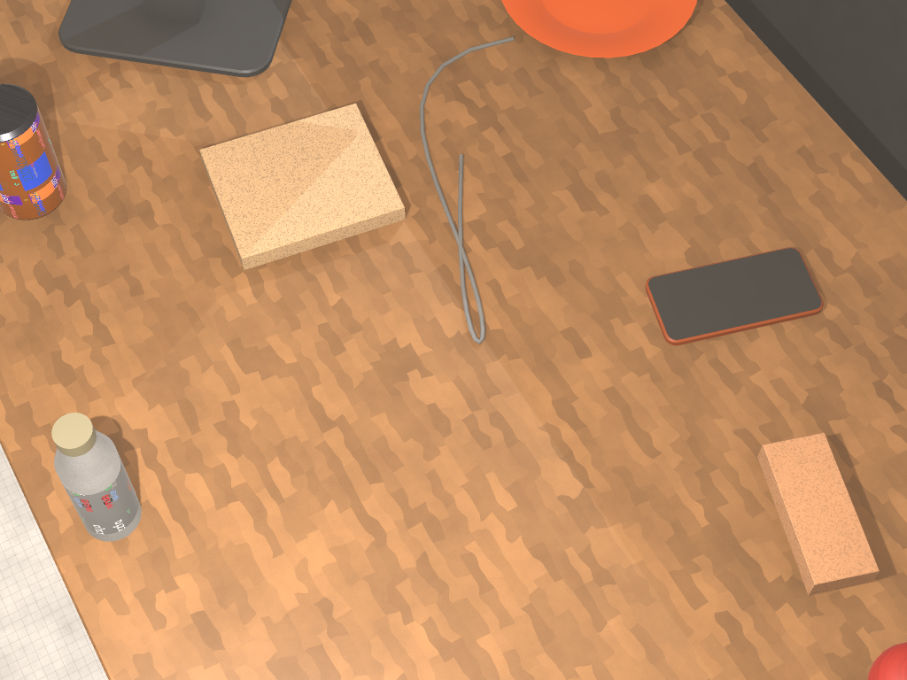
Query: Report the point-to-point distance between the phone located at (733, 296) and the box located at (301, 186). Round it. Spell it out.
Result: Forty-one centimetres.
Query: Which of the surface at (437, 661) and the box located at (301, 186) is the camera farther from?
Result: The box located at (301, 186).
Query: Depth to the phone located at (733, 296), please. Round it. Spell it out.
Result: One hundred twenty-nine centimetres.
